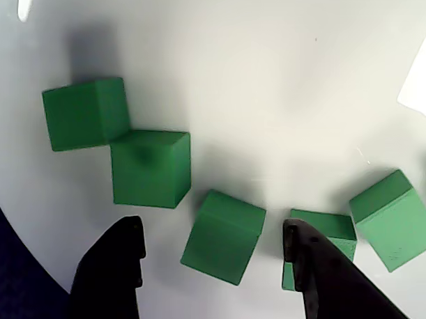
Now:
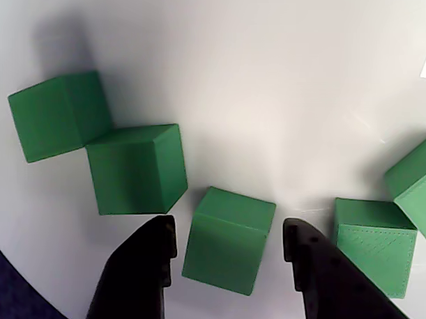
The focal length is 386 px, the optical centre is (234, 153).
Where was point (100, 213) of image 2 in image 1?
[115, 202]
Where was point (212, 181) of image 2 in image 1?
[212, 185]
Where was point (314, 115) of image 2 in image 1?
[304, 140]
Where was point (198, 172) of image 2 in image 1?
[201, 176]
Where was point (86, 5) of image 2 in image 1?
[118, 16]
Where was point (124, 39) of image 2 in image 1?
[151, 53]
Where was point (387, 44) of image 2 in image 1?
[374, 87]
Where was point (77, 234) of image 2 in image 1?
[84, 218]
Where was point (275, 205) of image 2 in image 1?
[265, 210]
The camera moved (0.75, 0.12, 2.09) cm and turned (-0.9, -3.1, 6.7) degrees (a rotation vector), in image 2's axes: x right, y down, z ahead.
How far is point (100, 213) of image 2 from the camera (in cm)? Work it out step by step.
Same point in image 1: (115, 202)
Lens distortion: too large to triangulate
Depth ≈ 10.3 cm
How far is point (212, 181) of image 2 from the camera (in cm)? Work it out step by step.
Same point in image 1: (212, 185)
Lens distortion: small
With the camera's turn undone = (212, 185) rotated by (0.9, 3.1, -6.7) degrees = (236, 180)
Parallax in x = 236 - 212 = 24 px
Pixels from centre = 236 - 234 = 2 px
Depth = (focal length · move right - pixels from centre · move ahead) / parallax = (386 · 0.75 - 2 · 2.09) / 24 = (289.5 - 4.18) / 24 = 285.32 / 24 = 11.9 cm
